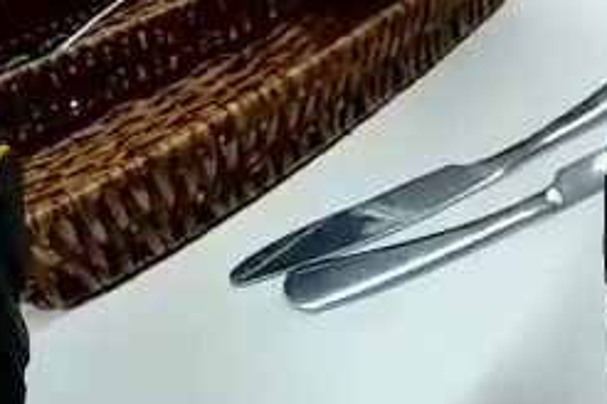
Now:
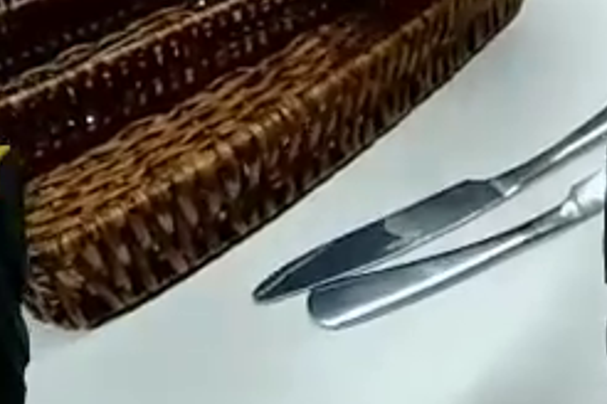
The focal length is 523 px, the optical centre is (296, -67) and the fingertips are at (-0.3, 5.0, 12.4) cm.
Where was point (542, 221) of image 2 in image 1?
[525, 205]
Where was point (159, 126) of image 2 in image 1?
[141, 111]
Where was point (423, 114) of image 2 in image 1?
[406, 100]
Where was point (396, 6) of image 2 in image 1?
out of view
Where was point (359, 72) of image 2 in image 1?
[339, 55]
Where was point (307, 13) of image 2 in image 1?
[291, 1]
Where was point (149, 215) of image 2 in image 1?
[124, 191]
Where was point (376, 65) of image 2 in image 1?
[357, 48]
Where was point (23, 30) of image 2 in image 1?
[10, 16]
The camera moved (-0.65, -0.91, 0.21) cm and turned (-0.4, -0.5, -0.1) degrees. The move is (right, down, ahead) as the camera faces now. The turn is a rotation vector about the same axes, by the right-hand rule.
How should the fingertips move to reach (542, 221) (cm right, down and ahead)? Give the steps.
Match in image 1: (525, 205)
Lens distortion: too large to triangulate
Depth by eye ≈ 17.6 cm
Right of the camera ≈ 10.2 cm
Down from the camera ≈ 12.0 cm
From the fingertips = (right, down, depth) − fingertips = (10.2, 12.0, 17.6) − (-0.3, 5.0, 12.4) = (10.5, 7.0, 5.2) cm
Between the fingers? no
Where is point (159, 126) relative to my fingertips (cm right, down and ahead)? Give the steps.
Match in image 1: (141, 111)
Lens distortion: too large to triangulate
Depth by eye ≈ 23.5 cm
Right of the camera ≈ -6.7 cm
Down from the camera ≈ 9.4 cm
From the fingertips = (right, down, depth) − fingertips = (-6.7, 9.4, 23.5) − (-0.3, 5.0, 12.4) = (-6.4, 4.4, 11.1) cm
Between the fingers? no
